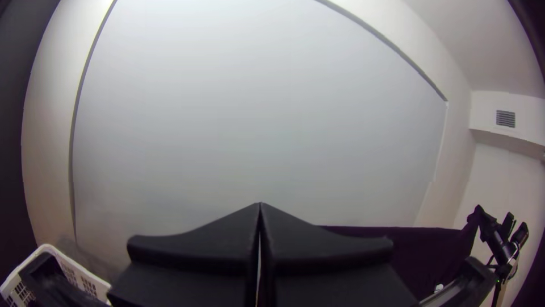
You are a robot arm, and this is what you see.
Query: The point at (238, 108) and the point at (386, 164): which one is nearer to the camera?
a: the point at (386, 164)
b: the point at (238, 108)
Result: b
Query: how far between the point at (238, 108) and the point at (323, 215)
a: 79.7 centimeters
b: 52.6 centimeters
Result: b
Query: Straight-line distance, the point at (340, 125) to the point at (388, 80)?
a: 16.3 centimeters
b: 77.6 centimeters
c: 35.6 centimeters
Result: c
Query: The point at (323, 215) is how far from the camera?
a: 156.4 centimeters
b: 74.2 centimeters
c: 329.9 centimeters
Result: b
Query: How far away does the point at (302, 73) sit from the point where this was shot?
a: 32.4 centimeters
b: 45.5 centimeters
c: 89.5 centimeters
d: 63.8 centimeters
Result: d
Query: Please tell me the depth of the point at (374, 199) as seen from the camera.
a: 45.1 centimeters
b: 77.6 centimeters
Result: b
